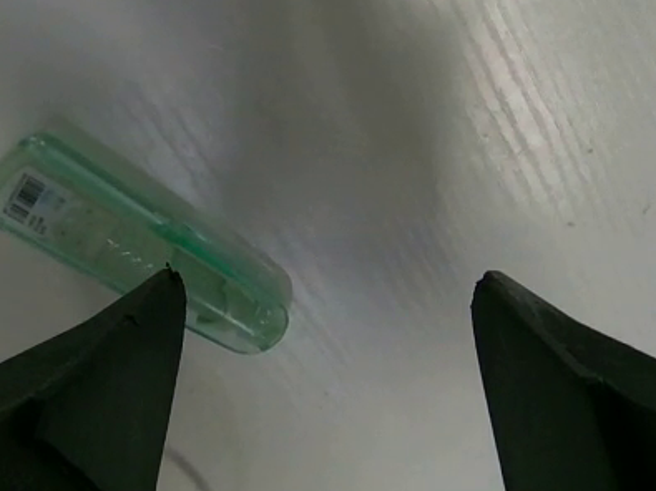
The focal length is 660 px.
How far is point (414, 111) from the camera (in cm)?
16.4
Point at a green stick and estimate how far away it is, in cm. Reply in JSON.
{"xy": [138, 243], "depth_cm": 16.5}
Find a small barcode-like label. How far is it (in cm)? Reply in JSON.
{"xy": [30, 201], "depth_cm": 15.9}
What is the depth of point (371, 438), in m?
0.200
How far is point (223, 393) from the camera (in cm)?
19.4
